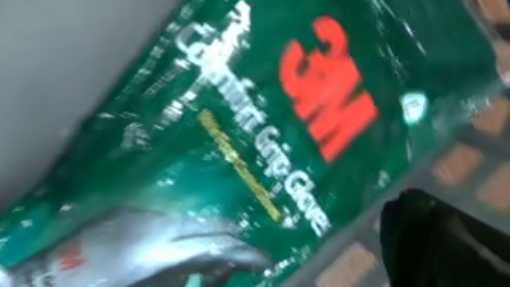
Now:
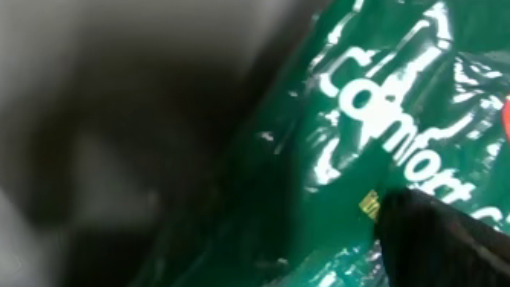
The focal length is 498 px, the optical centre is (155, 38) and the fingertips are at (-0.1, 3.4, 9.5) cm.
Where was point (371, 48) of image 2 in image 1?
[205, 23]
